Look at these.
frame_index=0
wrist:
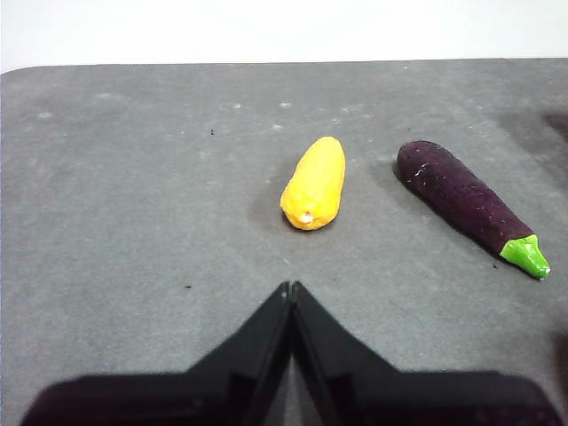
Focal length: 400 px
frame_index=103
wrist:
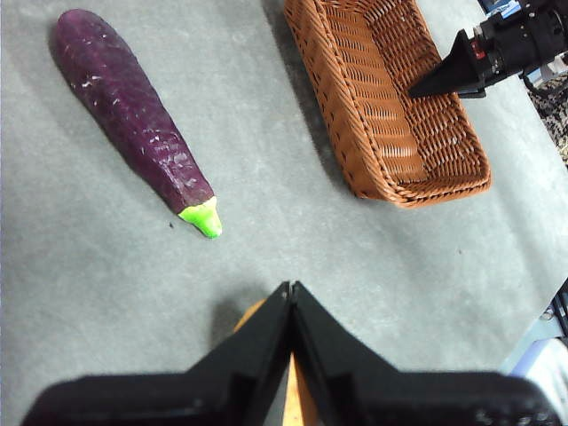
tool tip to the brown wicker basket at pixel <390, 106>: 40.3cm
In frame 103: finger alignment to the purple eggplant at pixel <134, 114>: left by 9.7cm; up by 4.1cm
